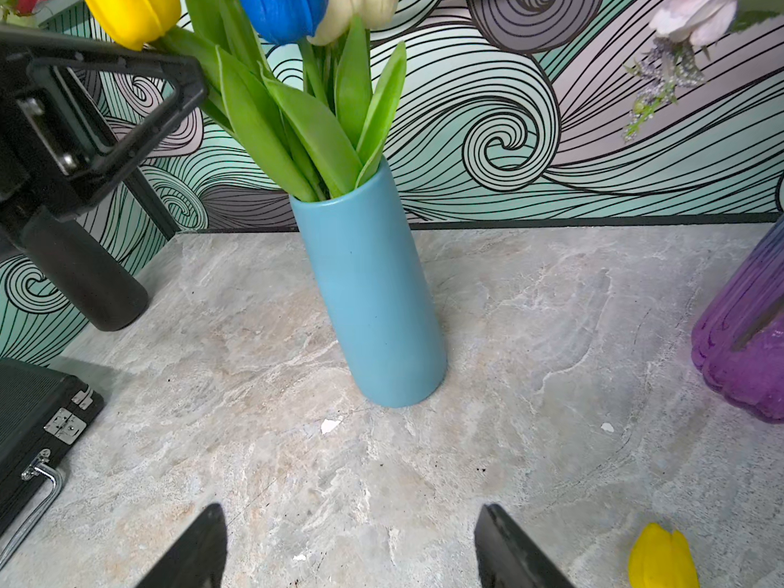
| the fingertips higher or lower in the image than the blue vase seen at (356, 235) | Lower. |
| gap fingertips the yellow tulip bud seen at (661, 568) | 248 millimeters. |
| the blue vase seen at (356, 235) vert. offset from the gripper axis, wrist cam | Up by 23 millimeters. |
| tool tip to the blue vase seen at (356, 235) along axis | 182 millimeters. |
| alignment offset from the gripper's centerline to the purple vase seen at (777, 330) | Right by 285 millimeters, down by 28 millimeters. |
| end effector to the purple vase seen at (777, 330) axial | 153 millimeters. |
